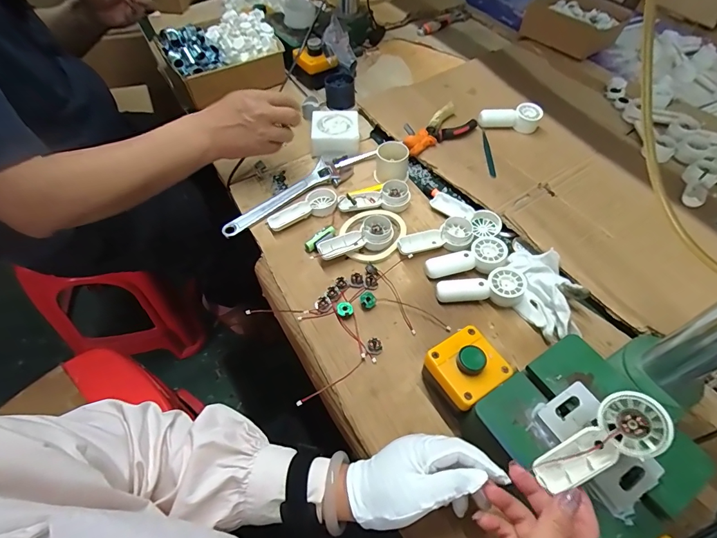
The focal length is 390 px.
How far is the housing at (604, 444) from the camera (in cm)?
32.1
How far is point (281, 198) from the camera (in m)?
0.619
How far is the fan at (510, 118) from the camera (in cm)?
72.3
